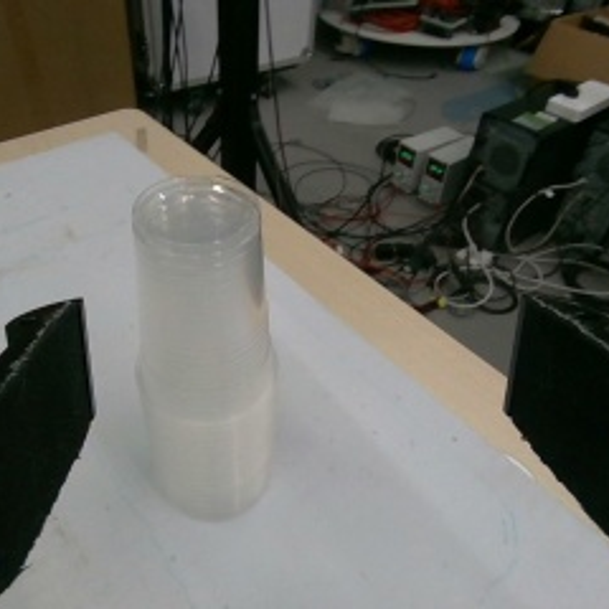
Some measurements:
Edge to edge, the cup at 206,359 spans 5.6 centimetres.
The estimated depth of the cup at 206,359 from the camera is 22.6 centimetres.
